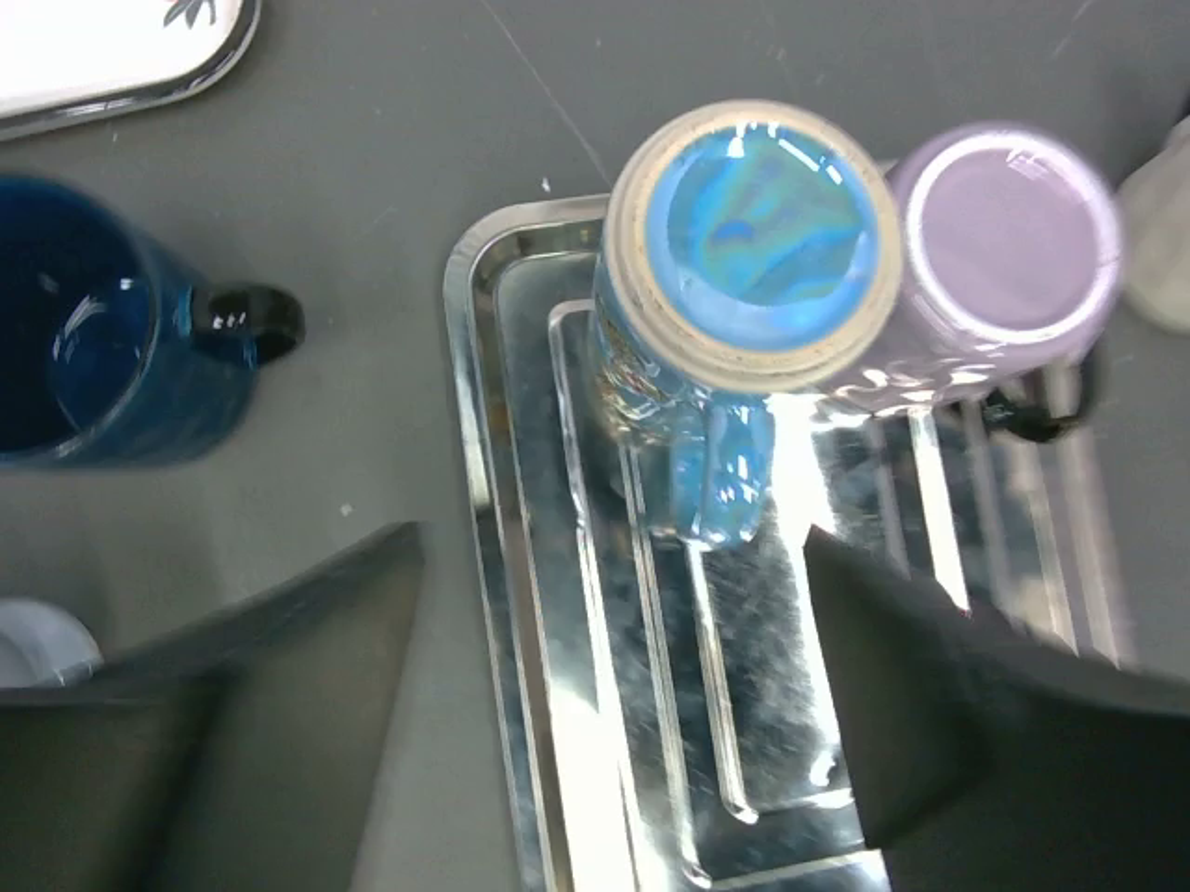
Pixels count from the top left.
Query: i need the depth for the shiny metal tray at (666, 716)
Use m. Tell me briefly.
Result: Looking through the camera, the shiny metal tray at (666, 716) is about 0.295 metres away.
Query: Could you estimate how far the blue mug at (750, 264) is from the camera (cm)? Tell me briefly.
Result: The blue mug at (750, 264) is at a depth of 19.4 centimetres.
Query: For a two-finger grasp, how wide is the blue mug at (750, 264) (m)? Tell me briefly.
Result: The blue mug at (750, 264) is roughly 0.071 metres across.
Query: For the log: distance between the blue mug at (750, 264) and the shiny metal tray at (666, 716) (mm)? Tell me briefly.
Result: Straight-line distance, the blue mug at (750, 264) to the shiny metal tray at (666, 716): 188 millimetres.
